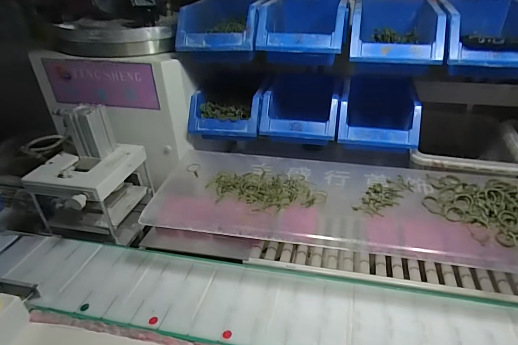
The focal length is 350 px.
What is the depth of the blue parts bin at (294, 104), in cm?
63.2
